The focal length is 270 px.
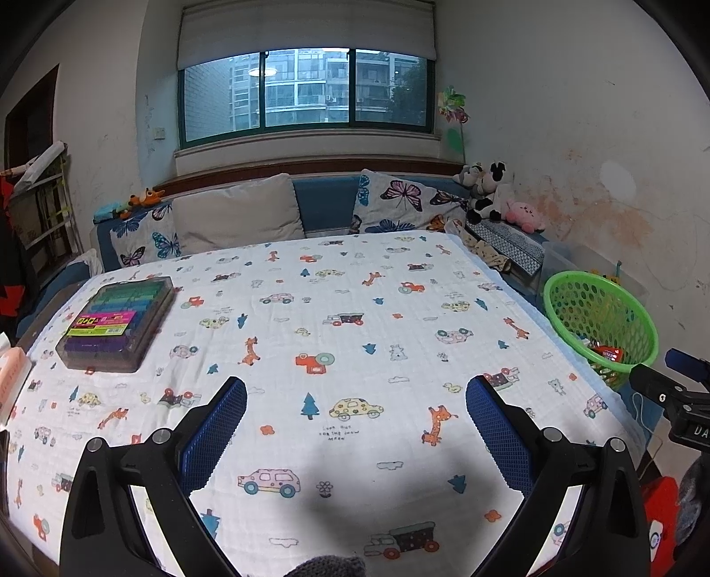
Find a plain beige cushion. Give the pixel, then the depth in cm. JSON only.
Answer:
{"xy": [234, 213], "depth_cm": 107.1}

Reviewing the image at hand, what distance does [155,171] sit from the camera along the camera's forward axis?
4.066 ft

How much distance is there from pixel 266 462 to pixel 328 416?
0.249 feet

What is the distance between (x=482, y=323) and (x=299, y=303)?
27.6 cm

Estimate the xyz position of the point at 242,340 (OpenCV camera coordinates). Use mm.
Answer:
(-149, 51, 340)

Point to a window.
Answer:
(305, 93)

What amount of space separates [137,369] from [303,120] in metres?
2.068

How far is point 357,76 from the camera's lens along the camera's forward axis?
158.4 cm

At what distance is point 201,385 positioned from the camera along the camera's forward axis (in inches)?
10.73

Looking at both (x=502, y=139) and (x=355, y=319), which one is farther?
(x=502, y=139)

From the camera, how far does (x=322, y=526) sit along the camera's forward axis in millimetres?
157

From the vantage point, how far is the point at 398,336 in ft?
1.142

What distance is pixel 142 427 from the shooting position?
20.8 centimetres

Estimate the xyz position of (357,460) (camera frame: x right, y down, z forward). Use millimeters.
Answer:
(3, 137, 210)

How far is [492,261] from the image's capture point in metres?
1.120

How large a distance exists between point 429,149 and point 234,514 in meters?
2.338

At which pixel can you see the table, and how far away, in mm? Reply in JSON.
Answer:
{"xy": [310, 275], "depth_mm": 482}

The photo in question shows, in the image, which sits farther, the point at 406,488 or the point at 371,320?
the point at 371,320

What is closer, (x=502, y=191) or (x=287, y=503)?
(x=287, y=503)

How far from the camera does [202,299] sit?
1.385ft

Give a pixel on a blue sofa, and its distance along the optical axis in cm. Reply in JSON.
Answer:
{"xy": [325, 202], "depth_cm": 127.5}
